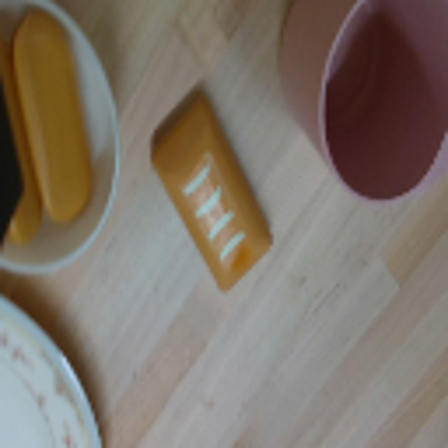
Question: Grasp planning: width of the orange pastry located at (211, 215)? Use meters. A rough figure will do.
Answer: 0.05 meters

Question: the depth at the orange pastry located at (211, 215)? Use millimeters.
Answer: 293 millimeters

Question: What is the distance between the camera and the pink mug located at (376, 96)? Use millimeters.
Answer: 311 millimeters

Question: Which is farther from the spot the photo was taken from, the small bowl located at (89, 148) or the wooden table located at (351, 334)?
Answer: The wooden table

